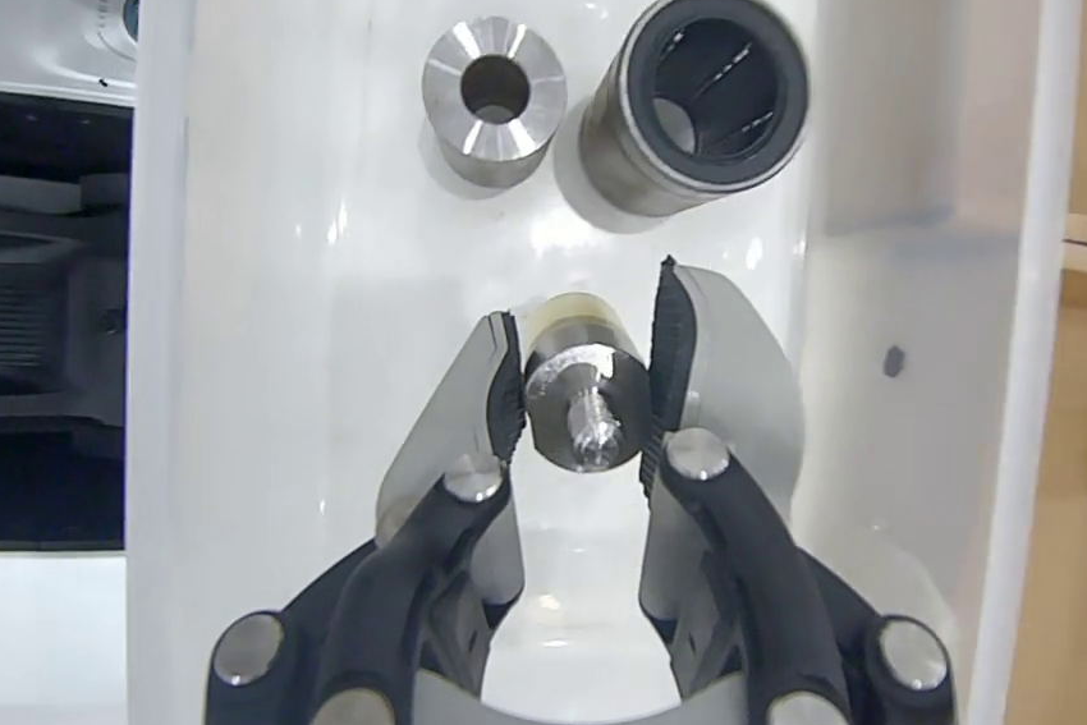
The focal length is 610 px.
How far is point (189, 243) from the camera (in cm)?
11.1
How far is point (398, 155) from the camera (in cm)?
20.4
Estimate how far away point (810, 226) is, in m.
0.228
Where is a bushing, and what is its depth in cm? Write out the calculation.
Position in the image: (491, 104)
Endpoints: (423, 102), (565, 102)
Apparent size = 565 - 423 = 142 px
Physical size ~ 3.7 cm
Distance = focal length * physical size / apparent size = 610 * 3.7 / 142 = 15.9 cm
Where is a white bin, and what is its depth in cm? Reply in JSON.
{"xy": [963, 279], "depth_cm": 15.6}
